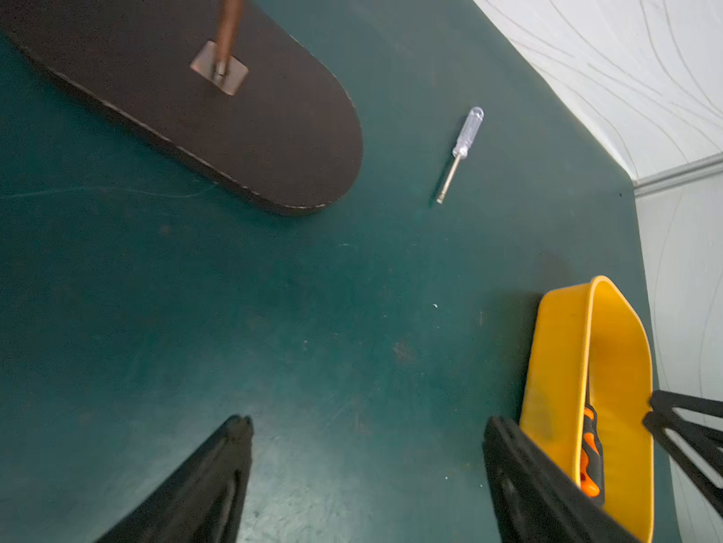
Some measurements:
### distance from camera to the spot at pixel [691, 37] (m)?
0.414 m

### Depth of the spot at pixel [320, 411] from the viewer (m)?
0.210 m

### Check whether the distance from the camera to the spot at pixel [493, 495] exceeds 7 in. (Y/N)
N

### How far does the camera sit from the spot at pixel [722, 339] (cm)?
52.8 cm

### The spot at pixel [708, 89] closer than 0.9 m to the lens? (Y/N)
Y

